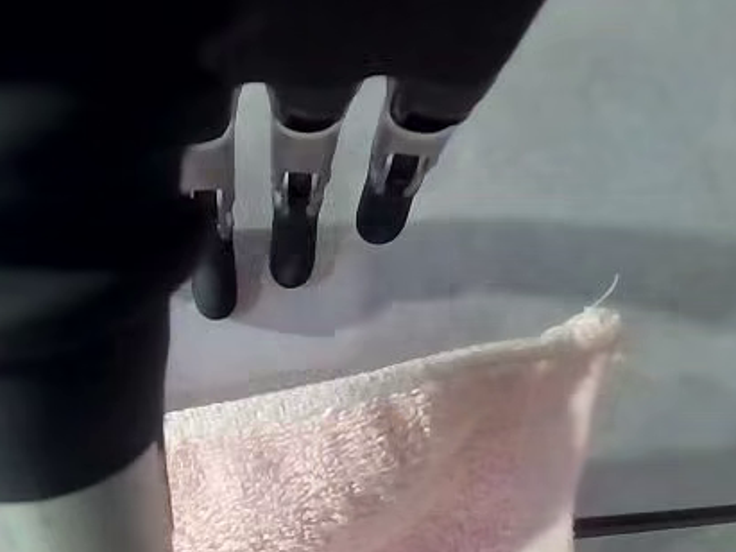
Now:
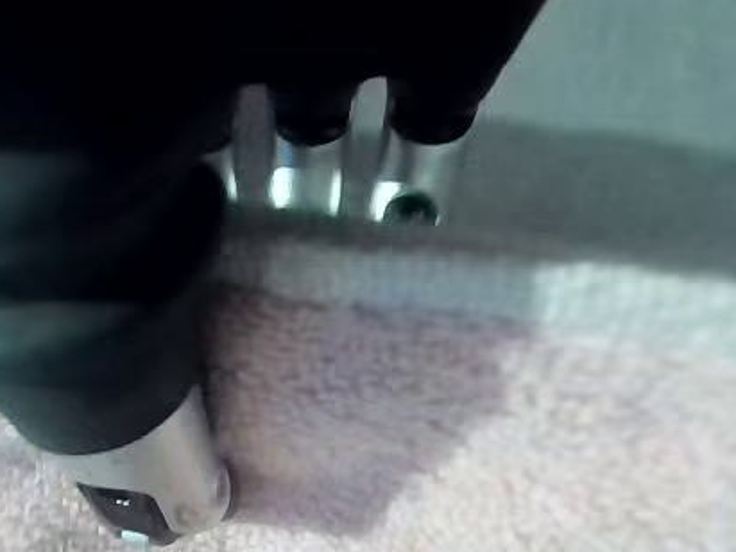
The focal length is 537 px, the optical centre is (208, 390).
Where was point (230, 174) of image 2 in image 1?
hidden
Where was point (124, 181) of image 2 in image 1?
on the gripper
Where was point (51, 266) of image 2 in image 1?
on the gripper
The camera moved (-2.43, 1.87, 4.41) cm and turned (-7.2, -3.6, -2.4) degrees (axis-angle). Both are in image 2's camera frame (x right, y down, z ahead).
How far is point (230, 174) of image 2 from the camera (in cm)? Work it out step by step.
Match in image 1: hidden, so can't triangulate
Depth by eye ≈ 12.6 cm
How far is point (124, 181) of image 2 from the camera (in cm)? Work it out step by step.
Match in image 1: it moves with the camera, so can't triangulate
Depth by eye ≈ 6.0 cm
